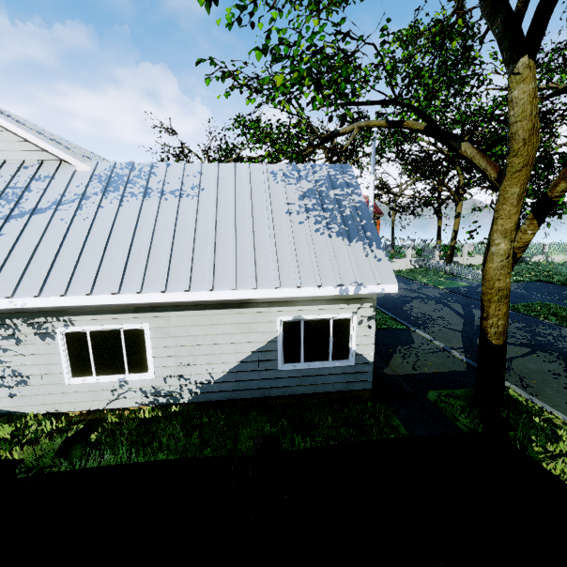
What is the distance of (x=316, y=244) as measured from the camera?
7599 mm

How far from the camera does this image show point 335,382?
7.85 m

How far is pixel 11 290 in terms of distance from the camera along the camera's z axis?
6089 millimetres

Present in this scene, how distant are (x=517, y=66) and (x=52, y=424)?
41.4ft

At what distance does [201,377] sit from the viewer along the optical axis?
7.35 m

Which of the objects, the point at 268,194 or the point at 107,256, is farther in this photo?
the point at 268,194

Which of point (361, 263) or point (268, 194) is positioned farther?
point (268, 194)

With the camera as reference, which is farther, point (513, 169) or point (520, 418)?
point (520, 418)

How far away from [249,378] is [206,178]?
5793mm

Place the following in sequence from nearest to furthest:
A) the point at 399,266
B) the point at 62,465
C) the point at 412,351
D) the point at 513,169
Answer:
the point at 62,465, the point at 513,169, the point at 412,351, the point at 399,266

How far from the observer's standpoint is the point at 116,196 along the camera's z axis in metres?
8.08

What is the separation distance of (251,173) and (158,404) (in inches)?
272

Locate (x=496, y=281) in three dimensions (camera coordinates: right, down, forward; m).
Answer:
(4.73, -0.05, 6.74)

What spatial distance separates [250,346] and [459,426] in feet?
17.3

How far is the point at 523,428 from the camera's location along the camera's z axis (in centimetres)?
688

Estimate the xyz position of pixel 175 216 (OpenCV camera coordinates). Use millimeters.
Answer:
(-2795, -1728, 7735)

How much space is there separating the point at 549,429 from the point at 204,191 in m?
10.5

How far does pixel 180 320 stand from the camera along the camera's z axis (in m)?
7.03

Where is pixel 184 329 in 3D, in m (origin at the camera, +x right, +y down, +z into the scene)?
(-2.35, 1.10, 7.09)

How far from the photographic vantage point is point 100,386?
23.2 feet

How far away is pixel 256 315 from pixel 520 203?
6145mm

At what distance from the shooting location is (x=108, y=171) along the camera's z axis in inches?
339

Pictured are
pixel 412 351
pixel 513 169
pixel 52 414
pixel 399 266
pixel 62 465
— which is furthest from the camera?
pixel 399 266
